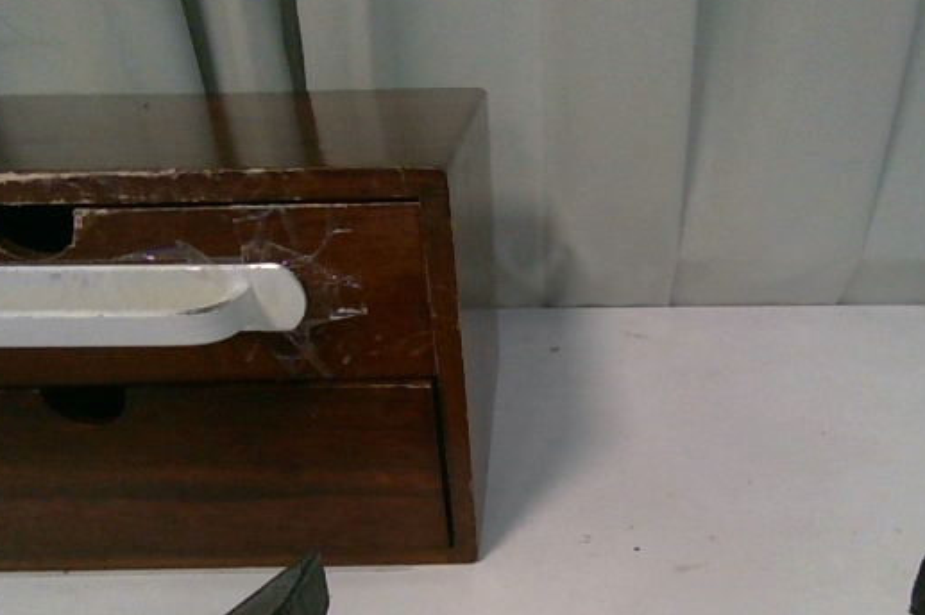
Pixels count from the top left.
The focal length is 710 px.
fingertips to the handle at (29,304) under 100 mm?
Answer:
no
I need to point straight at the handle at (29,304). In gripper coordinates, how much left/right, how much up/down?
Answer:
226 mm to the left, then 40 mm down
